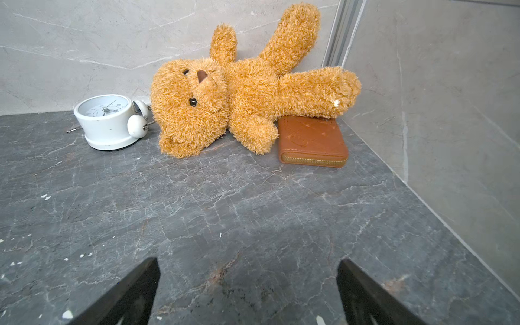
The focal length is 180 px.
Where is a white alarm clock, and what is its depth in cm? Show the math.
Pixel: (111, 122)
Edges: (104, 94), (127, 146)
Size in the image = sqrt((127 - 104)^2 + (146 - 94)^2) = 57 px
Actual size ≈ 8.9 cm
Depth = focal length * actual size / size in the image = 180 * 8.9 / 57 = 28.1 cm
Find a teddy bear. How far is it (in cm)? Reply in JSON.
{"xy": [212, 95], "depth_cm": 25.0}
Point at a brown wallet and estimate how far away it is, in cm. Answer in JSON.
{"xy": [311, 137], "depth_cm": 28.4}
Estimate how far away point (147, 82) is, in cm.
39.0
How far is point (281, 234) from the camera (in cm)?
20.3
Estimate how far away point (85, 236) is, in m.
0.20
